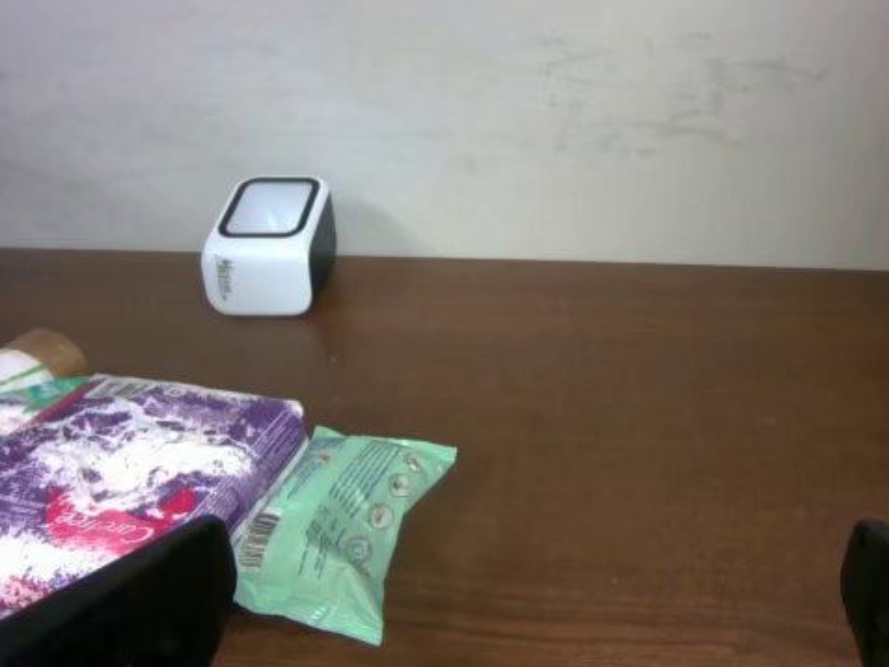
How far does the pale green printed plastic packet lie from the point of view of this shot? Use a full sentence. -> The distance between the lens and the pale green printed plastic packet is 25.6 centimeters.
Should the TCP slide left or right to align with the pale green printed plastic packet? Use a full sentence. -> To line up with the pale green printed plastic packet, the gripper must shift left.
